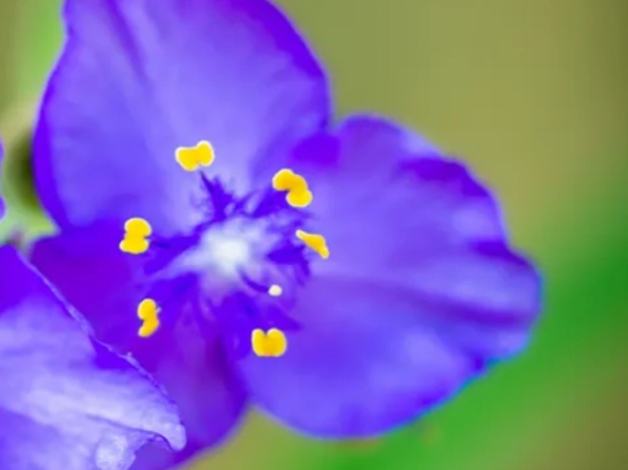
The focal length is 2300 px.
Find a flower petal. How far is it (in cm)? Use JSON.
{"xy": [395, 287], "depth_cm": 14.3}
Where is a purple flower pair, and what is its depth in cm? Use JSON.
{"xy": [99, 301], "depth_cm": 14.0}
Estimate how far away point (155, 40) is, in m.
0.14
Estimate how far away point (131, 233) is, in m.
0.14
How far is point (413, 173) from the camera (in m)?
0.14
